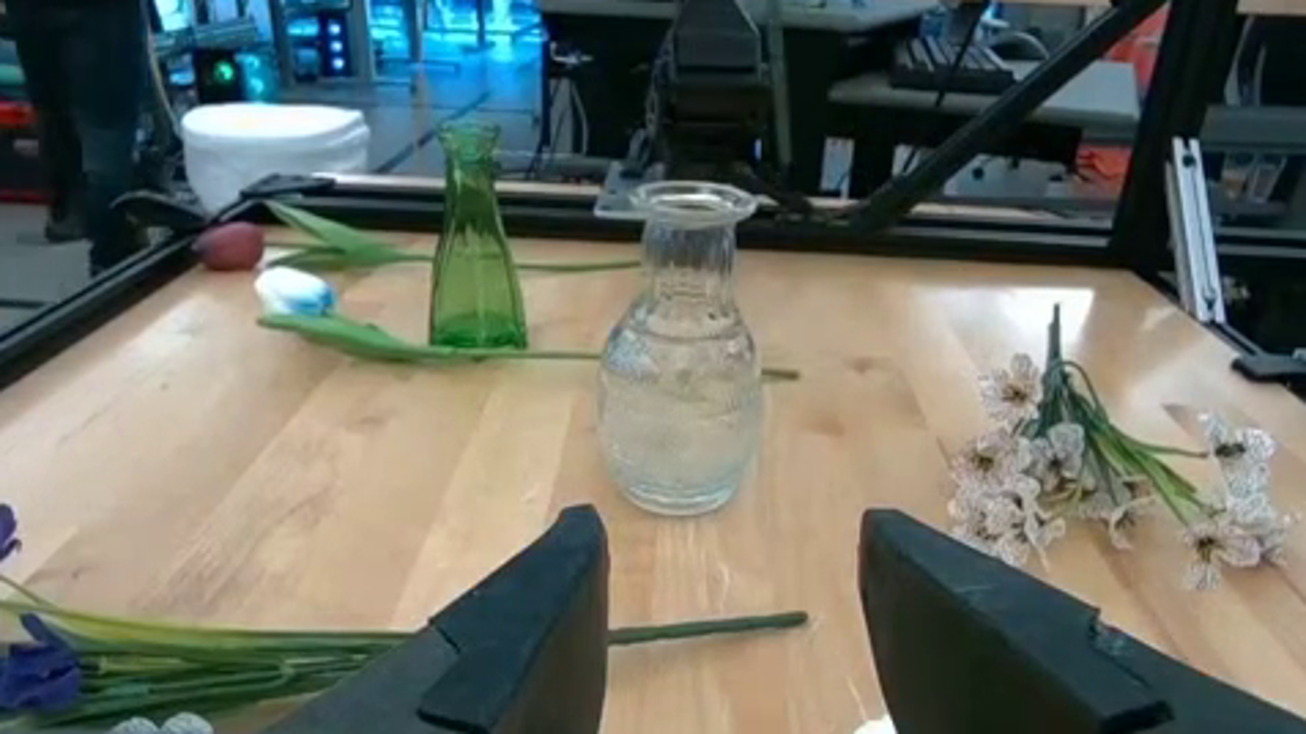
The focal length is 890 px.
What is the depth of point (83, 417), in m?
0.445
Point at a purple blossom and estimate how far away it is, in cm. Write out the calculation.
Pixel: (39, 675)
Edge pixels: (6, 657), (81, 682)
Size in pixels = √((81 − 6)² + (682 − 657)²) = 79 px
Actual size ≈ 2.1 cm
Depth = focal length × actual size ÷ size in pixels = 890 × 2.1 ÷ 79 = 23.7 cm
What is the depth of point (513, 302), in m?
0.515
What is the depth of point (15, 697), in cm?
23.5
